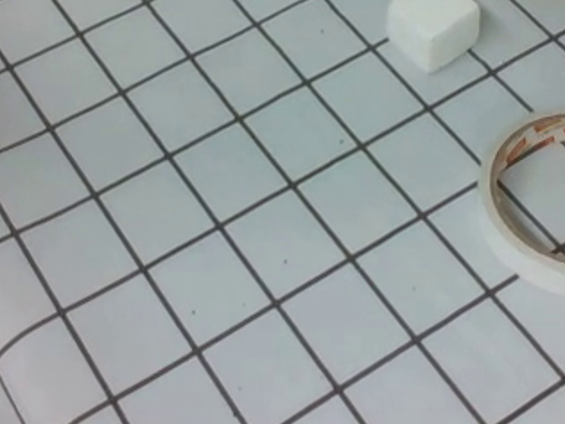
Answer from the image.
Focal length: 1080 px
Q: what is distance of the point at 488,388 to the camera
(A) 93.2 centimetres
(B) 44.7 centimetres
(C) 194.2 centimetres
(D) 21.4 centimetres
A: B
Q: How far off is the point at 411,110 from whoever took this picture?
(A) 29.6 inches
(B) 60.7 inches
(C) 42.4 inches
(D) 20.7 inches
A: D
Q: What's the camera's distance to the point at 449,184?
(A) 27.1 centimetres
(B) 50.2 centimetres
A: B
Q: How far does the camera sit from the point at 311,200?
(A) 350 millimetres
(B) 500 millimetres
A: B
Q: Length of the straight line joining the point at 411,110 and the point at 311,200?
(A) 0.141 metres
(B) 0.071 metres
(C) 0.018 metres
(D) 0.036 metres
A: B
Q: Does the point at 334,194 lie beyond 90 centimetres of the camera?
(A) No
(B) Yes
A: A
